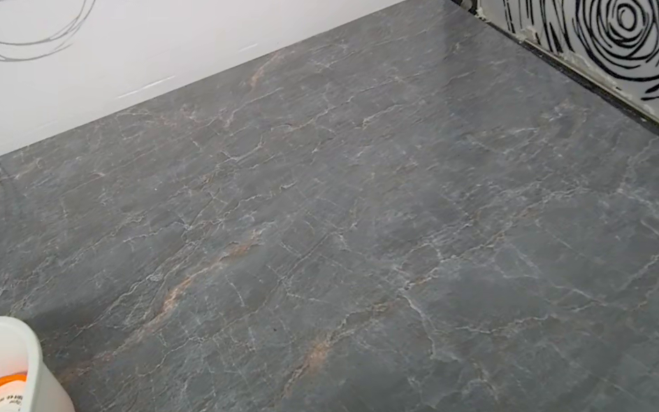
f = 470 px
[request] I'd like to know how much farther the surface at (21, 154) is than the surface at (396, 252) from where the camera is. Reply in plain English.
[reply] About 17.6 cm.
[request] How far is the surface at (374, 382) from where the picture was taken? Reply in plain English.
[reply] The depth is 26.1 cm.
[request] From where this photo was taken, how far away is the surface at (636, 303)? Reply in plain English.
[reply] It's about 27.3 cm away.
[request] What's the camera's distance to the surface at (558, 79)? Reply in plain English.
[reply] The depth is 41.0 cm.
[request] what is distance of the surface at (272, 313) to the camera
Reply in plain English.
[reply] Somewhere near 29.8 cm.
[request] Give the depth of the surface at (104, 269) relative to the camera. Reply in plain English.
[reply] Roughly 34.8 cm from the viewpoint.
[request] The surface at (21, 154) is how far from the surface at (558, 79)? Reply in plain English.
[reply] About 54.6 cm, straight-line.
